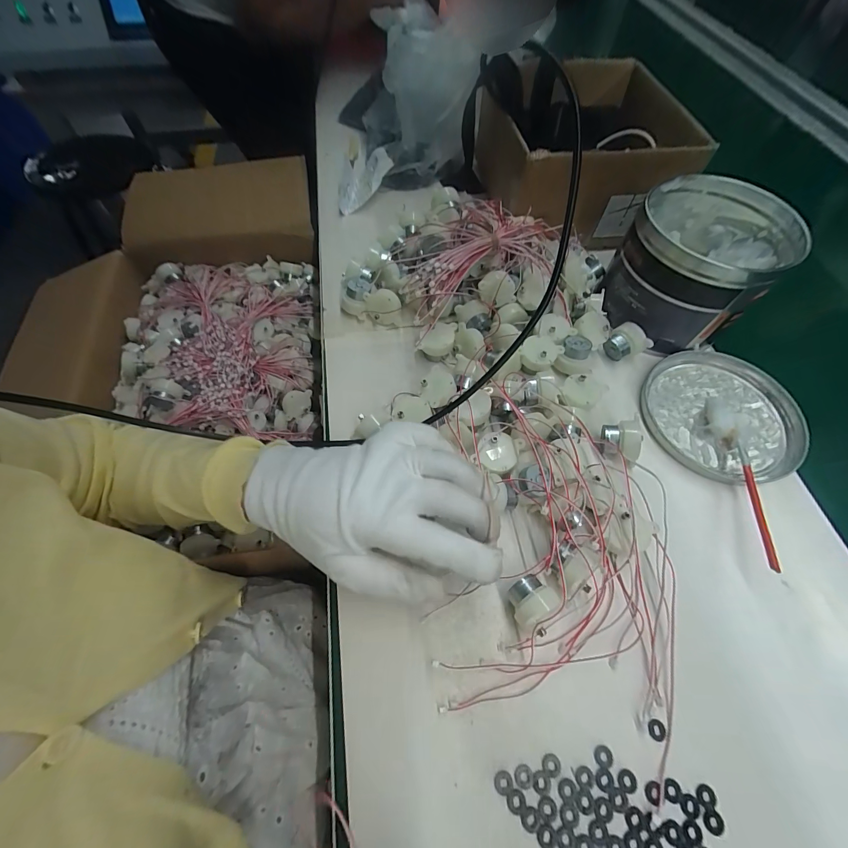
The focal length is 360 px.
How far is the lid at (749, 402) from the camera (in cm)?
32.5
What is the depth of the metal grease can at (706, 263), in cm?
34.7
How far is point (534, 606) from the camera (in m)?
0.225
